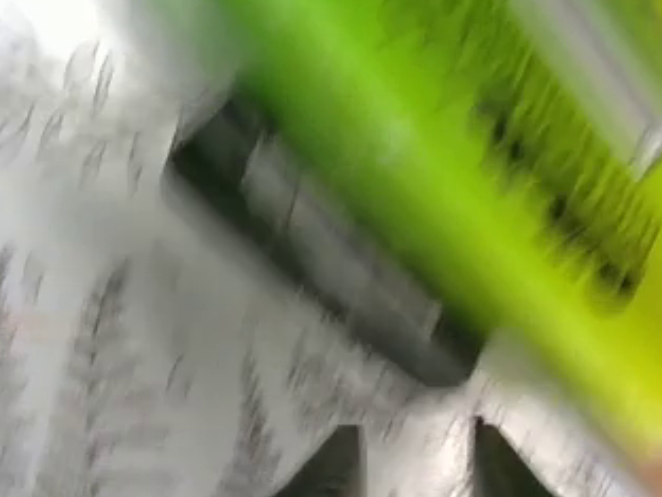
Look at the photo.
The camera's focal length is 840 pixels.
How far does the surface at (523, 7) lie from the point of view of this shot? About 0.103 meters
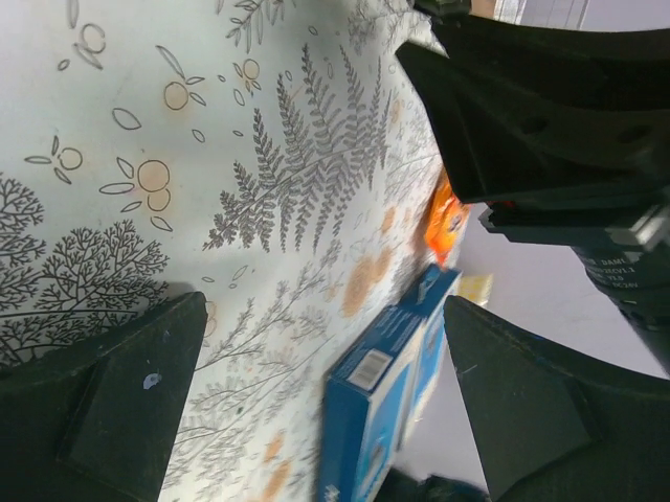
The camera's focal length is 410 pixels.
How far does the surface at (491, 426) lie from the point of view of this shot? About 0.108 meters
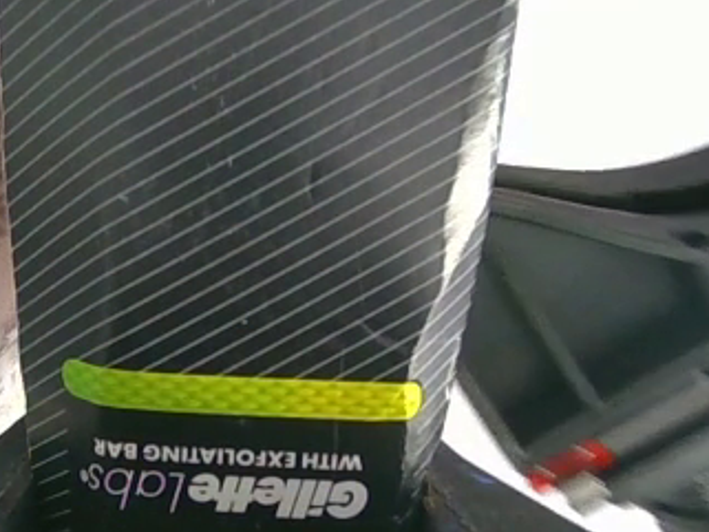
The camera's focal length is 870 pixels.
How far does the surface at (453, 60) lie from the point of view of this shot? About 0.085 meters
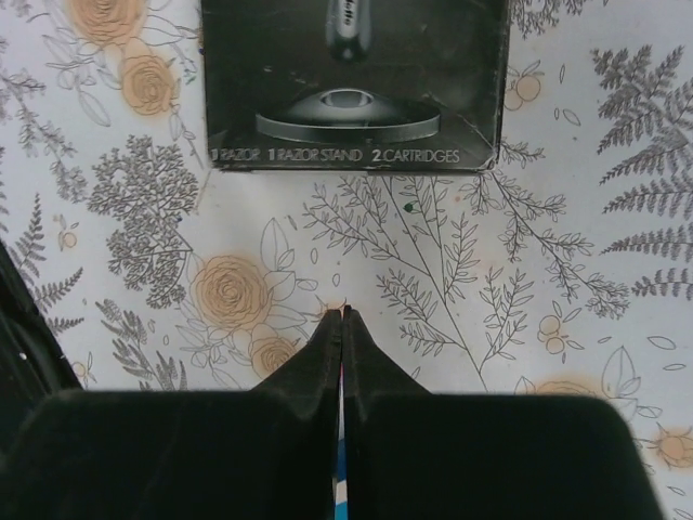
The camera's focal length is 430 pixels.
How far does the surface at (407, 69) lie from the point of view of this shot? About 0.131 meters
